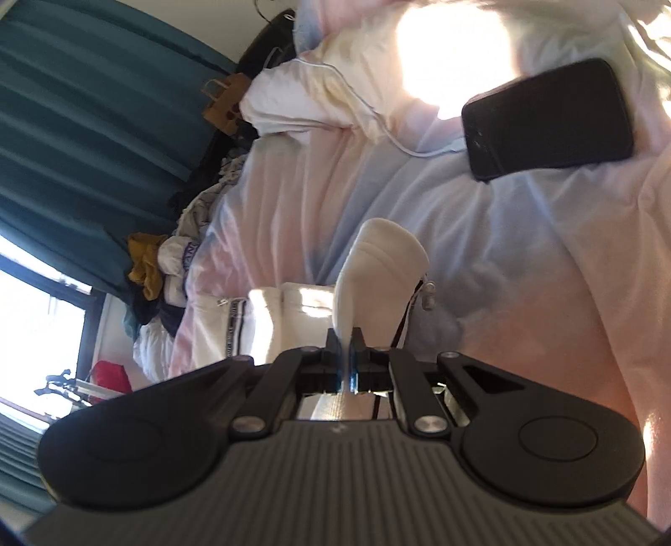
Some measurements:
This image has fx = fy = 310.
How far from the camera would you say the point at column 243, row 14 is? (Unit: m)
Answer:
Roughly 1.106 m from the viewpoint.
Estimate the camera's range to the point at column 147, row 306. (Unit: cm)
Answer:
That's 107.1 cm.
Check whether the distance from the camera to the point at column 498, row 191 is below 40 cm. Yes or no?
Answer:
yes
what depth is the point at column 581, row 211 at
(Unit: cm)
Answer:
That's 15.3 cm.
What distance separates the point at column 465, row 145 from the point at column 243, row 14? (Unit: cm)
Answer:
About 150.9 cm.
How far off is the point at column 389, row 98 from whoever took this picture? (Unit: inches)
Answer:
Approximately 11.9 in.
